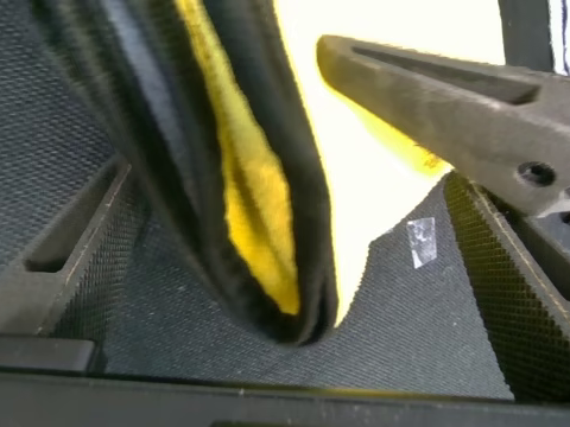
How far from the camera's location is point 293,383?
0.535 feet

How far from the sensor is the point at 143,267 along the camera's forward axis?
0.392ft

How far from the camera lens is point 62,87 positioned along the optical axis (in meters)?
0.099

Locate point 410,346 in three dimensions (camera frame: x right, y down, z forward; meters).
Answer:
(0.064, 0.069, 0.204)

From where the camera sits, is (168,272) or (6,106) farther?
(168,272)

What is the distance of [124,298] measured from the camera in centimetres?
11.6

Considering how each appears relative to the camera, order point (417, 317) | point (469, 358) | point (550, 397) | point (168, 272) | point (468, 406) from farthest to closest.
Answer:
1. point (469, 358)
2. point (417, 317)
3. point (168, 272)
4. point (550, 397)
5. point (468, 406)

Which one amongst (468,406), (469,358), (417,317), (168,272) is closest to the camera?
(468,406)

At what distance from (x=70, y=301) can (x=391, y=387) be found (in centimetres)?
17.6

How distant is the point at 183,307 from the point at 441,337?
155 millimetres

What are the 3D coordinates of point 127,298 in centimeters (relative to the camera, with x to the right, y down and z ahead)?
(-5.0, 2.7, 11.7)

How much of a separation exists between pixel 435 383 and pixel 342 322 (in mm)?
89

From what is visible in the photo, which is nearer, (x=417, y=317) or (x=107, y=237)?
(x=107, y=237)

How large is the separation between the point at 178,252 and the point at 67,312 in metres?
0.053

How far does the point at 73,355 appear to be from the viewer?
0.061 m

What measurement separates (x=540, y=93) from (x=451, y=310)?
0.516 feet

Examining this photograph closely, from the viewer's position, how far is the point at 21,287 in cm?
7.2

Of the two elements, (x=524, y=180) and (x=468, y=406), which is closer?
(x=468, y=406)

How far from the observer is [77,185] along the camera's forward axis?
10.5 cm

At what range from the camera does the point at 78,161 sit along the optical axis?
104 mm

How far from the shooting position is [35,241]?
0.083 meters

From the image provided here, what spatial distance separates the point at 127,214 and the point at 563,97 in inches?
4.31

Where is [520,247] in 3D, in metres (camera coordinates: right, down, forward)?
(0.056, 0.008, 0.096)
